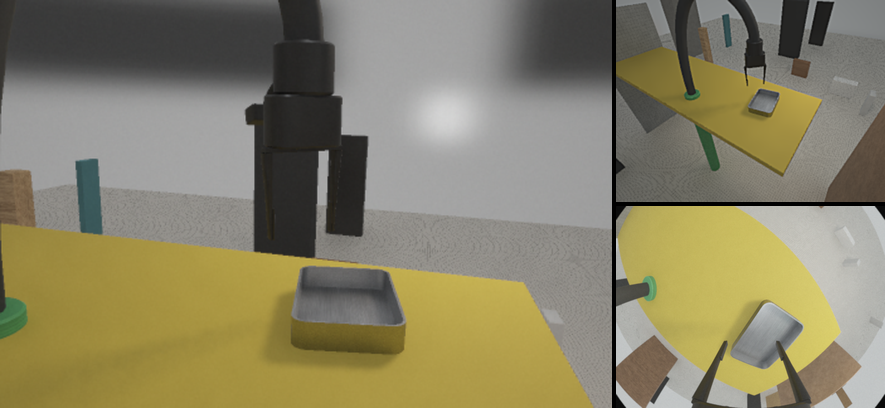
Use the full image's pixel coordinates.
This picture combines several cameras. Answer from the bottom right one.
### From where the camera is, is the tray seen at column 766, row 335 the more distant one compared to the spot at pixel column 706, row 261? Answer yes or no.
yes

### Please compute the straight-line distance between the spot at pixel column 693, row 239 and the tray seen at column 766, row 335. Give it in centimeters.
Close to 33.1 cm.

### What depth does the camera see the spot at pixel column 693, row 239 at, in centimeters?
The camera is 19.4 cm from the spot at pixel column 693, row 239.

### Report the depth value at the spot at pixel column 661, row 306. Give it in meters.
Close to 0.242 m.

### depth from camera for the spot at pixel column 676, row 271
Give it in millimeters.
I'd say 215 mm.

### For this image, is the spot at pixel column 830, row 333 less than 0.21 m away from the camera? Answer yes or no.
no

